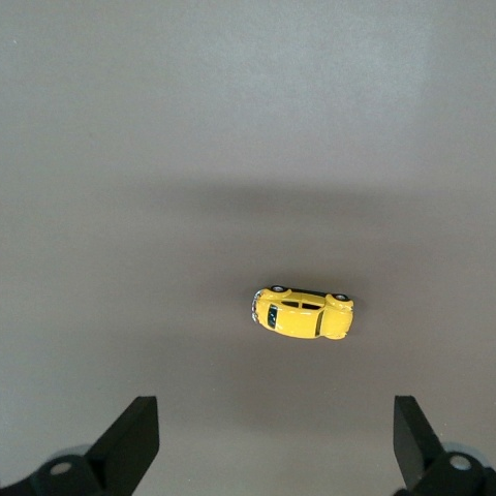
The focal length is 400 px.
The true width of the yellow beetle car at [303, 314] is 5 centimeters.
